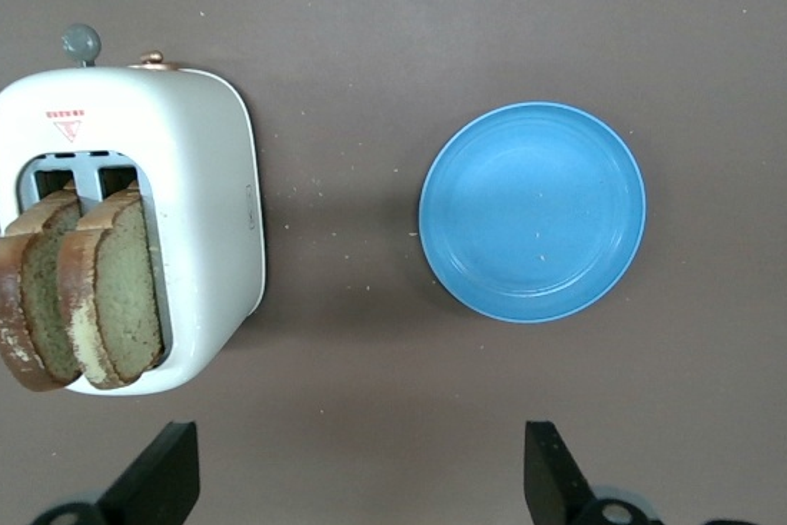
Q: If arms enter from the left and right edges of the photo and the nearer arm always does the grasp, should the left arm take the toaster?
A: yes
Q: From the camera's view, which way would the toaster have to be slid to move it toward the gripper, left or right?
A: right
